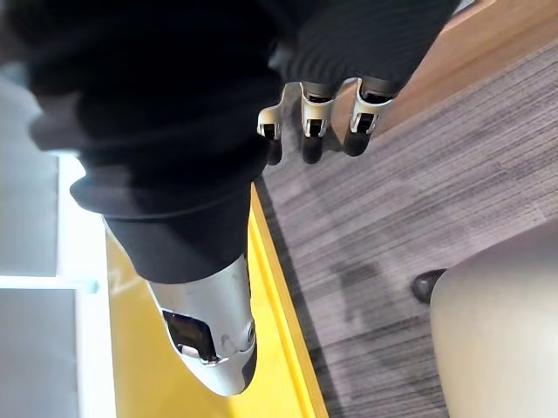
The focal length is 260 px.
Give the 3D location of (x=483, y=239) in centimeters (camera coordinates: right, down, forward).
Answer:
(41.1, 3.9, 51.5)

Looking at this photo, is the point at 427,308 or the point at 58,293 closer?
the point at 427,308

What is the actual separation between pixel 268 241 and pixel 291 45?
1.569ft

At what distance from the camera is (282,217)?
2.420 ft

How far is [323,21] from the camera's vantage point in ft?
0.186

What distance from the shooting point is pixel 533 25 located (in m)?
0.479

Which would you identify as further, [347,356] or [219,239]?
[347,356]

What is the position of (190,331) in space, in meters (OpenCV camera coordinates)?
(-0.024, 0.034, 0.080)

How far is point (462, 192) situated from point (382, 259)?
0.696 feet

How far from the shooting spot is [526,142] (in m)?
0.514

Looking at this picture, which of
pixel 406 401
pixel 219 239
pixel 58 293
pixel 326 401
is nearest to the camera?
pixel 219 239

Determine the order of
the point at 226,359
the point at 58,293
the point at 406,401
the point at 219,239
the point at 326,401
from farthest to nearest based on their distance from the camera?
the point at 58,293, the point at 326,401, the point at 406,401, the point at 226,359, the point at 219,239

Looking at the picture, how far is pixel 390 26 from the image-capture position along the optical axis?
0.063 m

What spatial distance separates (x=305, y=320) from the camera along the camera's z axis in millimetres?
644

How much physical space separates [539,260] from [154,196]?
0.630 ft

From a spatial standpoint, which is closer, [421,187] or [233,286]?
[233,286]

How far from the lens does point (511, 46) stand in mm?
515

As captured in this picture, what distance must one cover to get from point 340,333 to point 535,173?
1.630 ft

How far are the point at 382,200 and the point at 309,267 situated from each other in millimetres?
236

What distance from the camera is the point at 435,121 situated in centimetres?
60.2

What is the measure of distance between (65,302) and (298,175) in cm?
86.5

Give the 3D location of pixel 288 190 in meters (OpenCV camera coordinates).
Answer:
(0.048, -0.081, 0.747)

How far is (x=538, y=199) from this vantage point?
0.488 metres
